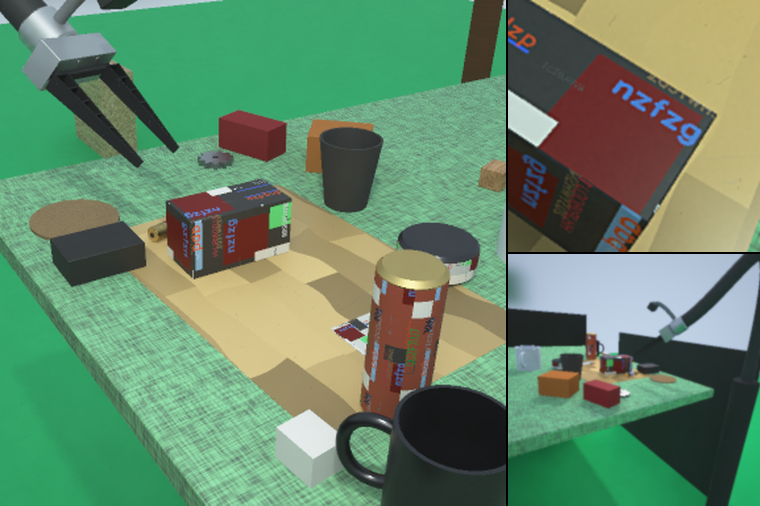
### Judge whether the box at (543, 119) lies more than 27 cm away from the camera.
Nope.

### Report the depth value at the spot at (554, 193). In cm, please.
Roughly 22.0 cm.

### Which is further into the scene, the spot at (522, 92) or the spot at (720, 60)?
The spot at (720, 60).

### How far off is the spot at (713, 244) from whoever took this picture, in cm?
Roughly 27.6 cm.

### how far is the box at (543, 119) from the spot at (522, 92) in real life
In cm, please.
Roughly 1.4 cm.

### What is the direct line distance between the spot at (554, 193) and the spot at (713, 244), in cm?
Roughly 9.3 cm.

